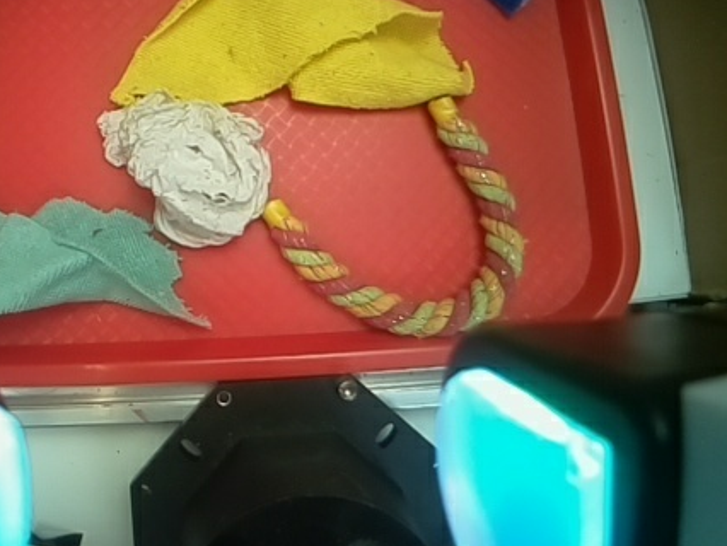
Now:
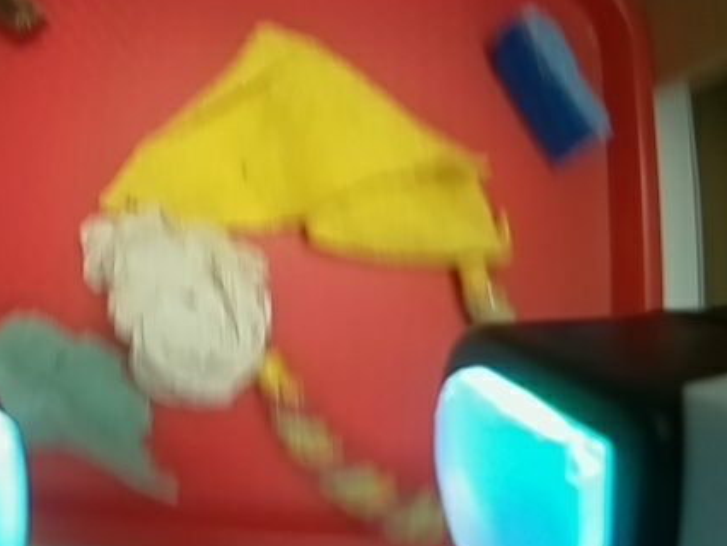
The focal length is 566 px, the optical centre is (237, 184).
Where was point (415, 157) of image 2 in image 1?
[378, 22]
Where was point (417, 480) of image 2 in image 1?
[421, 300]
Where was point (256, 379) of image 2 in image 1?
[266, 228]
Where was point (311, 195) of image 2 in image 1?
[291, 64]
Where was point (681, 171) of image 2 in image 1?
[628, 8]
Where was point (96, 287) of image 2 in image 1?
[117, 161]
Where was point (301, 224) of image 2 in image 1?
[287, 93]
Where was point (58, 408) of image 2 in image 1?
[100, 271]
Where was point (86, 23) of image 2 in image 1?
out of view
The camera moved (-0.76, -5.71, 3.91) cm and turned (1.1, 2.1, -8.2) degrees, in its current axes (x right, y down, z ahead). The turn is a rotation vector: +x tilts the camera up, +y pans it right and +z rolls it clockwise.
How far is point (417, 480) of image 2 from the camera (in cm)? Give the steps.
In image 1: (421, 300)
Lens distortion: too large to triangulate
Depth by eye ≈ 24.8 cm
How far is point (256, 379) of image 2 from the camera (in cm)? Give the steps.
In image 1: (266, 228)
Lens distortion: small
Corrected for the turn = (266, 228) rotated by (-1.1, -2.1, 8.2) degrees = (238, 241)
Shift in y = 241 − 379 = -138 px
Pixels from centre = 241 − 184 = 57 px
Depth = (focal length × move down − pixels from centre × move ahead) ÷ shift = (566 × (-5.71) − 57 × 3.91) ÷ (-138) = (-3231.86 − 222.87) ÷ (-138) = -3454.73 ÷ (-138) = 25.0 cm
